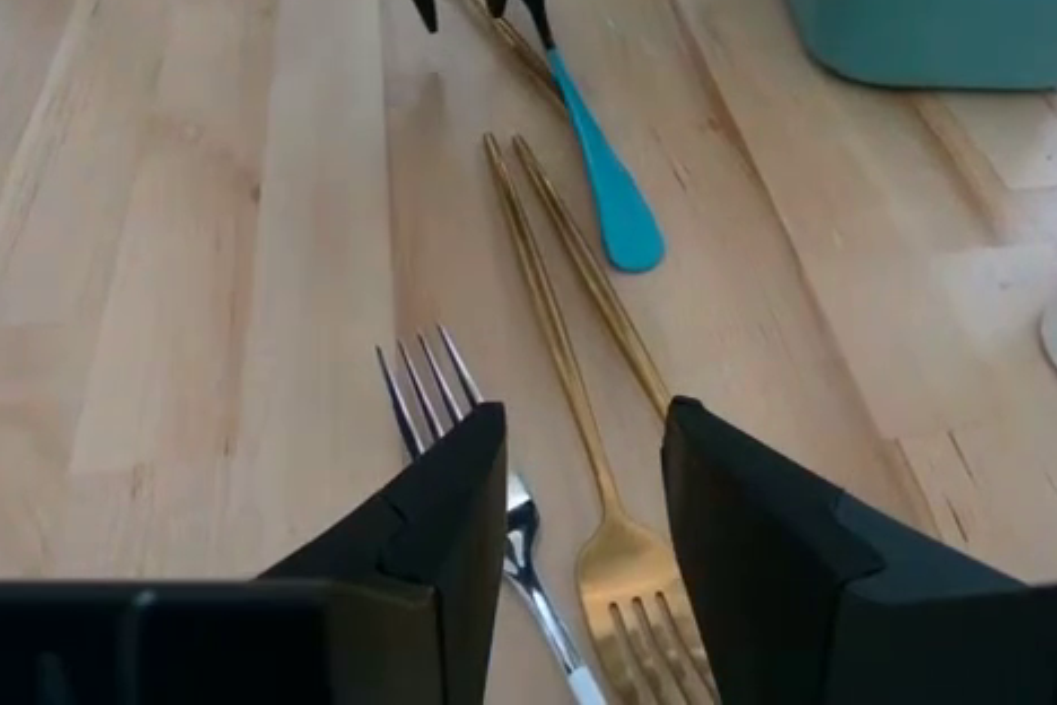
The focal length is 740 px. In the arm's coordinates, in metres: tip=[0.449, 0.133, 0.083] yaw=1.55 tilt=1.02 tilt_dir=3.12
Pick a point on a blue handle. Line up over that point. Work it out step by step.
Blue handle: pixel (626, 218)
Spot straight below the gripper: (565, 607)
Gap right in the picture ≈ 0.025 m
Gap up in the picture ≈ 0.129 m
Picture right, in the arm's axes = (cos(yaw), sin(yaw)) = (cos(1.55), sin(1.55)) = (0.021, 1.000)
Picture up, in the arm's axes = (-sin(yaw), cos(yaw)) = (-1.000, 0.021)
Move = gap right × picture right + gap up × picture up = 0.025 × (0.021, 1.000) + 0.129 × (-1.000, 0.021) = (-0.128, 0.028) m
Goal = tip + move = (0.449, 0.133) + (-0.128, 0.028) = (0.321, 0.161) m
Length of the move = √((-0.128)² + 0.028²) = 0.131 m
Lined up to begin with (within 0.02 m)? 0.131 ≥ 0.02, so no
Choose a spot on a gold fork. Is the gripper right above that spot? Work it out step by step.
Gold fork: pixel (631, 584)
Spot straight below the gripper: (565, 607)
Gap right in the picture ≈ 0.017 m
Gap up in the picture ≈ 0.005 m
Picture right, in the arm's axes = (cos(yaw), sin(yaw)) = (cos(1.55), sin(1.55)) = (0.021, 1.000)
Picture up, in the arm's axes = (-sin(yaw), cos(yaw)) = (-1.000, 0.021)
Move = gap right × picture right + gap up × picture up = 0.017 × (0.021, 1.000) + 0.005 × (-1.000, 0.021) = (-0.005, 0.017) m
Goal = tip + move = (0.449, 0.133) + (-0.005, 0.017) = (0.444, 0.150) m
Length of the move = √((-0.005)² + 0.017²) = 0.018 m
Lined up (within 0.02 m)? 0.018 < 0.02, so yes
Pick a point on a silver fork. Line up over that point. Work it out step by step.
Silver fork: pixel (520, 572)
Spot straight below the gripper: (565, 607)
Gap right in the picture ≈ -0.011 m
Gap up in the picture ≈ 0.008 m
Picture right, in the arm's axes = (cos(yaw), sin(yaw)) = (cos(1.55), sin(1.55)) = (0.021, 1.000)
Picture up, in the arm's axes = (-sin(yaw), cos(yaw)) = (-1.000, 0.021)
Move = gap right × picture right + gap up × picture up = -0.011 × (0.021, 1.000) + 0.008 × (-1.000, 0.021) = (-0.008, -0.011) m
Goal = tip + move = (0.449, 0.133) + (-0.008, -0.011) = (0.441, 0.122) m
Length of the move = √((-0.008)² + (-0.011)²) = 0.014 m
Lined up to begin with (within 0.02 m)? 0.014 < 0.02, so yes
